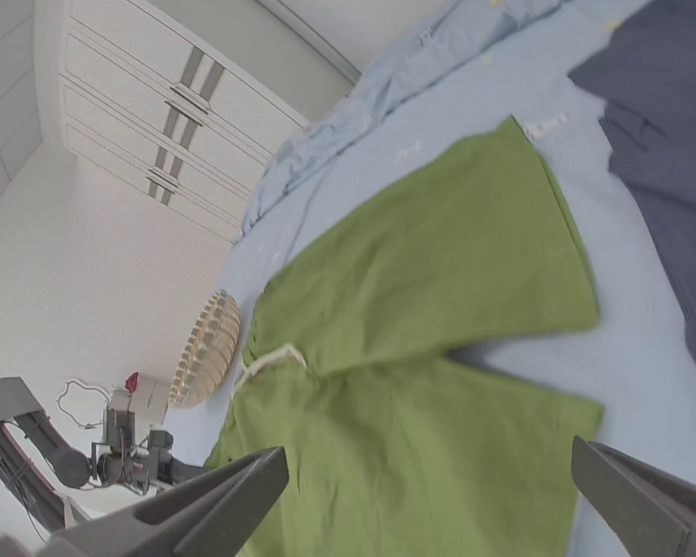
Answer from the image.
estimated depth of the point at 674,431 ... 8 centimeters
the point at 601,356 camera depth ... 12 centimeters
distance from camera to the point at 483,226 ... 23 centimeters
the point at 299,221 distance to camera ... 71 centimeters
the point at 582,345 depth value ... 13 centimeters
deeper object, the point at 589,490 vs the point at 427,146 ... The point at 427,146
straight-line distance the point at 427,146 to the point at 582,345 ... 35 centimeters
